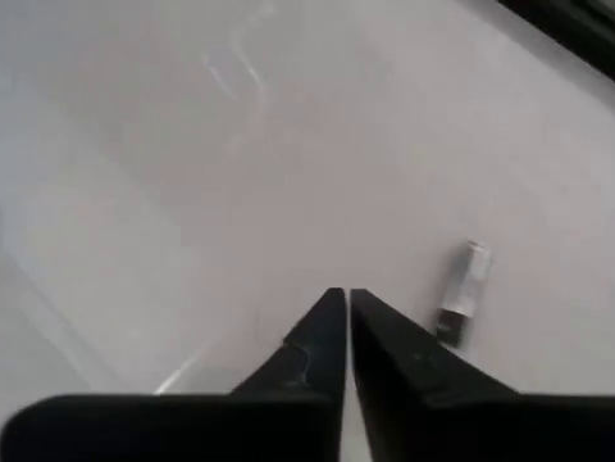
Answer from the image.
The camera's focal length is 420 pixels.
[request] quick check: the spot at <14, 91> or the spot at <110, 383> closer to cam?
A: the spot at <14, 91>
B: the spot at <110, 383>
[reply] B
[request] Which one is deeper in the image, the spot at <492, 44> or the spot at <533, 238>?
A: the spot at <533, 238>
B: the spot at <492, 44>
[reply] B
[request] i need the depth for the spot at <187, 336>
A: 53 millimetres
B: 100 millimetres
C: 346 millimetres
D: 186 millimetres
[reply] D
